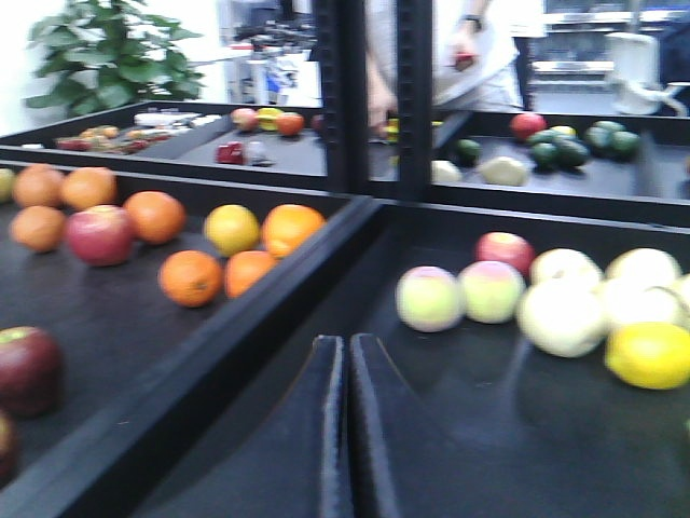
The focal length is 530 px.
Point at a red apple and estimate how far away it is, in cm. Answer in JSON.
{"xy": [32, 367], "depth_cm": 50.4}
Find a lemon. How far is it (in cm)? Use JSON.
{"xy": [648, 353], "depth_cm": 51.5}
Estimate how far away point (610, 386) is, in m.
0.544
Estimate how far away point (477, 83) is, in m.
1.605
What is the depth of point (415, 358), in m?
0.598
